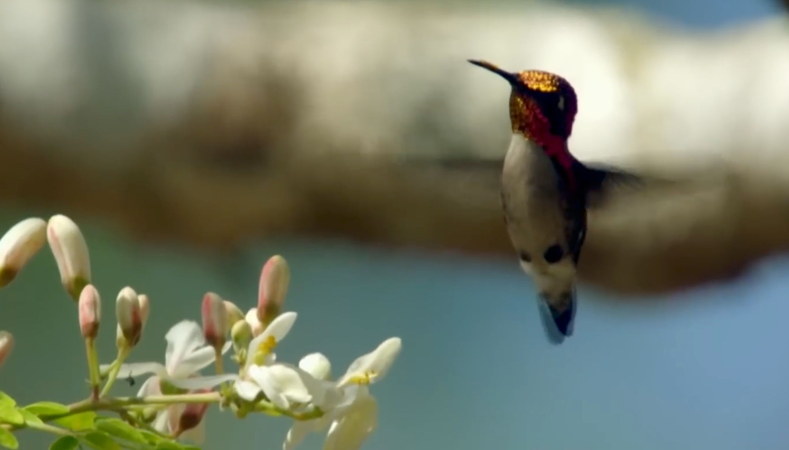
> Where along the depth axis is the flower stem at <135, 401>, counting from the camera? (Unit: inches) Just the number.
7.2
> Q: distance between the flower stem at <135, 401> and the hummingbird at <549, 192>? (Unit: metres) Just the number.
0.096
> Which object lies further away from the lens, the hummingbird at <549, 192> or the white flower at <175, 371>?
hummingbird
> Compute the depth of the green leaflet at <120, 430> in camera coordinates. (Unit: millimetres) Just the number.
179
